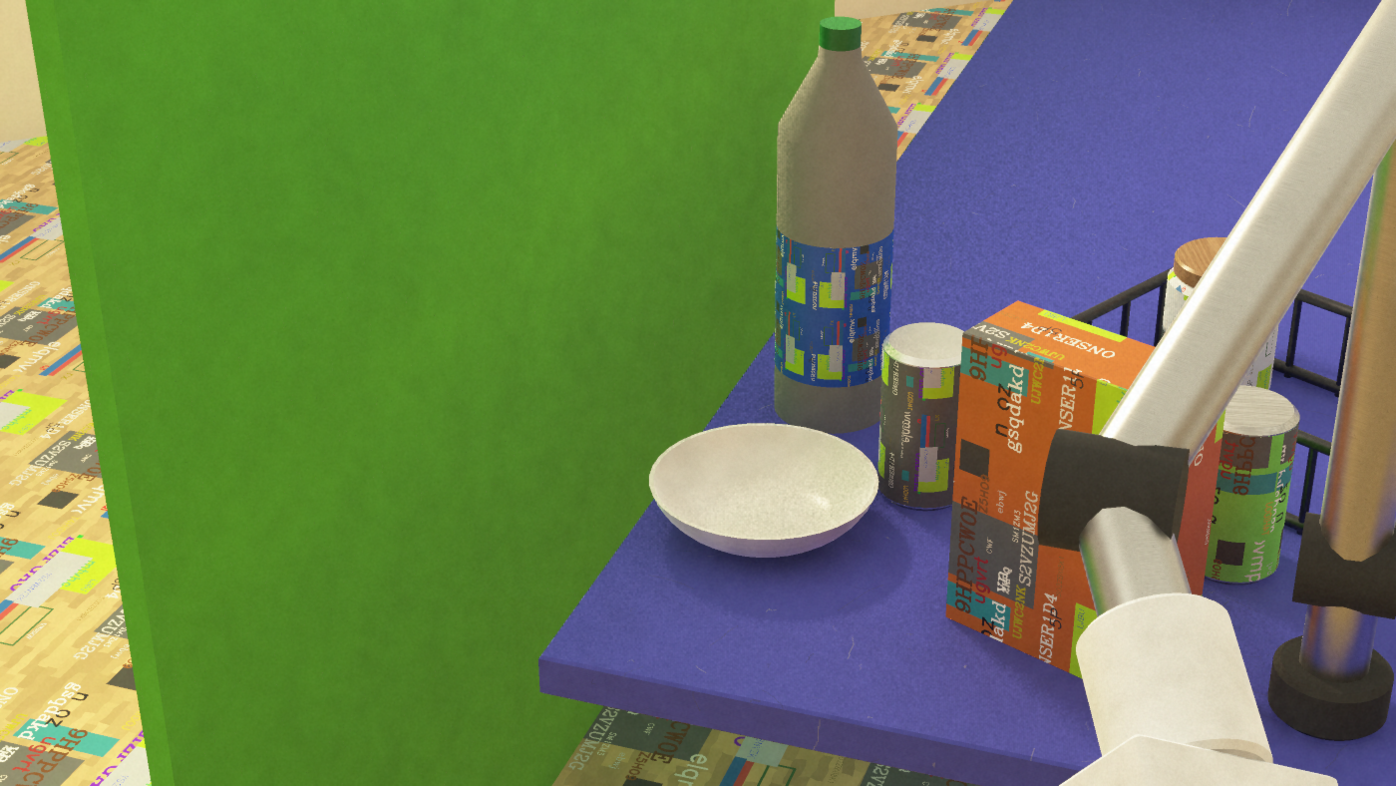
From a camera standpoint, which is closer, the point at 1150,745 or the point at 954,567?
the point at 1150,745

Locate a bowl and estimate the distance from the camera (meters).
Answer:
[763, 488], 1.532 meters

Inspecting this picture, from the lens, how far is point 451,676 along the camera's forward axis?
6.458 ft

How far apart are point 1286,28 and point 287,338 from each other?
1.386 meters

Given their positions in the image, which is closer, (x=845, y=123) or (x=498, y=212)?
(x=845, y=123)

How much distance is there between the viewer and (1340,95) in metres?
1.023

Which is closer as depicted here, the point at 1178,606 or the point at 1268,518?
the point at 1178,606

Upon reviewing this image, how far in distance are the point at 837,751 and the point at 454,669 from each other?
735 mm

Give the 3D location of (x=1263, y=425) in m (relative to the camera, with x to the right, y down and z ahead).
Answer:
(0.368, 0.021, 1.370)

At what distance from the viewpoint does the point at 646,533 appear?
4.883 ft

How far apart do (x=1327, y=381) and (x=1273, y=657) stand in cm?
42.8

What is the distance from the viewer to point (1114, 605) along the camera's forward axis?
0.911m

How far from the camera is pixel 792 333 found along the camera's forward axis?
1.589m

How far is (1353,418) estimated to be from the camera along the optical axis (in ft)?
3.896

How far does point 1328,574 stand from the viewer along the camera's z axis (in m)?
1.232

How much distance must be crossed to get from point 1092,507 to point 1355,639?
15.56 inches

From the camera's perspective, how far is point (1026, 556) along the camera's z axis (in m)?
1.325

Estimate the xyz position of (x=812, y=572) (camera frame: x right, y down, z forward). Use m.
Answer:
(0.078, 0.122, 1.443)
